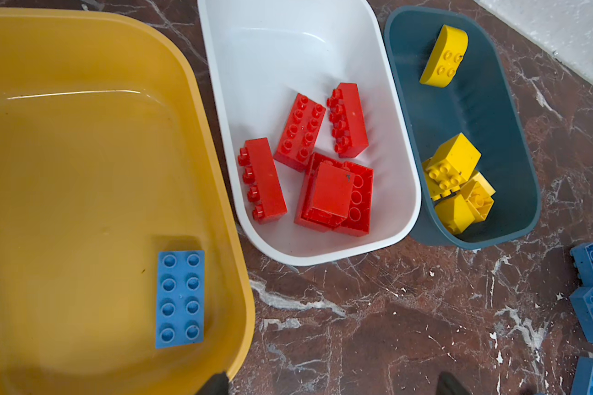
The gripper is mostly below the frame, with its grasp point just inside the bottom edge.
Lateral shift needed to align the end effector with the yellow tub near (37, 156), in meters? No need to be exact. About 0.21 m to the left.
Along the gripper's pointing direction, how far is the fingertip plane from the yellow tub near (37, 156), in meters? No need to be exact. 0.16 m along the approach axis.
